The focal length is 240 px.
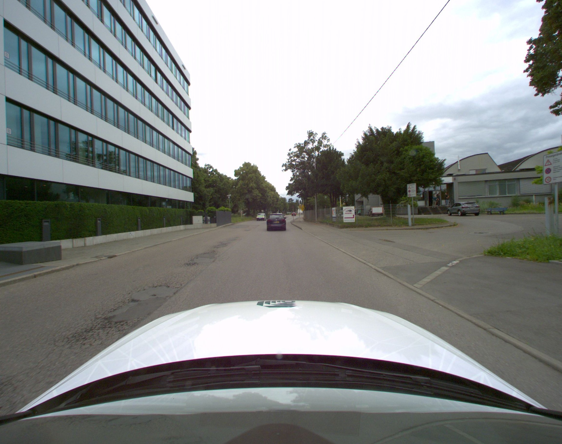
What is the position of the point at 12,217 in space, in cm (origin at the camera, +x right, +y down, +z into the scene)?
(-1131, -20, 949)

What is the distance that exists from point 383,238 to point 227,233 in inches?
501

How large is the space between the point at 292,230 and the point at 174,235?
10.3 meters

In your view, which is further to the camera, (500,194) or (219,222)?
(500,194)

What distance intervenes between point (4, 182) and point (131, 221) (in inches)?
258

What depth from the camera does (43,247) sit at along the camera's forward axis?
769 cm

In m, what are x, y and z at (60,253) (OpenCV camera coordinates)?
(-7.98, 1.10, 8.26)

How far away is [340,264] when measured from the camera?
706 cm

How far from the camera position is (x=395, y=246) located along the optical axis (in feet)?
31.8

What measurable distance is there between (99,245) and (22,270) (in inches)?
275

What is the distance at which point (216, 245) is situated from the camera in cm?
1226

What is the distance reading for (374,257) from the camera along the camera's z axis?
7.74 meters

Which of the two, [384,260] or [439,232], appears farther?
[439,232]

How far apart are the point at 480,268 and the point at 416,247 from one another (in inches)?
145

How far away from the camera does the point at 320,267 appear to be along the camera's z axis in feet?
22.1

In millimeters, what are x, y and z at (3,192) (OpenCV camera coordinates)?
(-12521, -1329, 10109)

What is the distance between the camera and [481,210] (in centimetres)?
2723

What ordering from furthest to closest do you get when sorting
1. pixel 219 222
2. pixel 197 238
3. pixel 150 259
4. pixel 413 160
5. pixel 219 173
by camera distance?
pixel 219 173
pixel 219 222
pixel 413 160
pixel 197 238
pixel 150 259

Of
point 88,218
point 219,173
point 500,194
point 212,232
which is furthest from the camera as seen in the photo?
point 219,173

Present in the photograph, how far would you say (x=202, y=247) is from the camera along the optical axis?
11.3 m

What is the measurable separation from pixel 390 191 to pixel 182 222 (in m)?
20.6

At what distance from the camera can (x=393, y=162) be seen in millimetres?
20095

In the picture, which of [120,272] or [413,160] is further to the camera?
[413,160]
